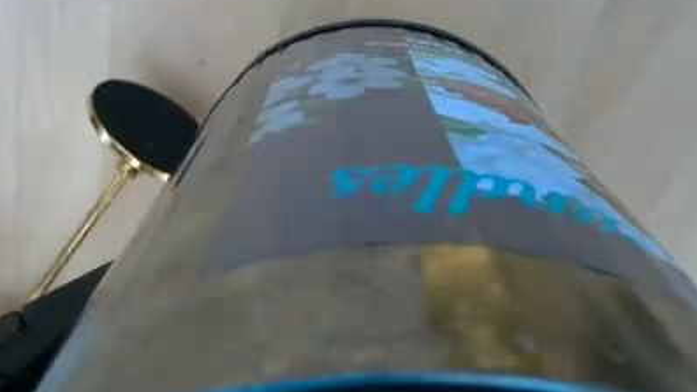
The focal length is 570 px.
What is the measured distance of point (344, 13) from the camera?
0.920 ft

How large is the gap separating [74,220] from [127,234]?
31 millimetres

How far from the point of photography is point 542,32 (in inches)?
11.26

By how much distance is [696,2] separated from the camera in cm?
28.2

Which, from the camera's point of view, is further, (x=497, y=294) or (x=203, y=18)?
(x=203, y=18)

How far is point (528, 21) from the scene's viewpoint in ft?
0.931

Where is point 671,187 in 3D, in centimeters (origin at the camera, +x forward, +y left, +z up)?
(31.7, -17.4, 0.5)

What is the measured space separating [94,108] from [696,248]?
32.6 centimetres

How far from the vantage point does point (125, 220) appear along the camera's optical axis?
320mm

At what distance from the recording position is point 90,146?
303 mm

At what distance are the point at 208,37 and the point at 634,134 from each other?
22.7 cm

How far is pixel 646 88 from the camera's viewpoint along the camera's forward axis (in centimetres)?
29.7

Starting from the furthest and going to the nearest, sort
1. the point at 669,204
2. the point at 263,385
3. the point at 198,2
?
the point at 669,204 → the point at 198,2 → the point at 263,385

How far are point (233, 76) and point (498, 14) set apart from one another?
0.137 m

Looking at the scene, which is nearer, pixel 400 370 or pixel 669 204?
pixel 400 370

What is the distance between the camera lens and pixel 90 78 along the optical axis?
0.950ft

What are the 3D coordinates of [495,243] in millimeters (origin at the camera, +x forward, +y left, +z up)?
(62, -15, -5)

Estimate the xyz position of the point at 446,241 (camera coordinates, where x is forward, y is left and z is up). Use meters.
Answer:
(0.061, -0.010, -0.005)

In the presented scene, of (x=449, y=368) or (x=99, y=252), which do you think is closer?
(x=449, y=368)

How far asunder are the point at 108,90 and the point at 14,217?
12.0cm

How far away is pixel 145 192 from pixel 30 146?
0.067 m

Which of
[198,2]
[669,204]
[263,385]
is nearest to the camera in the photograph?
[263,385]

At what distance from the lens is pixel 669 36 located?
288 mm
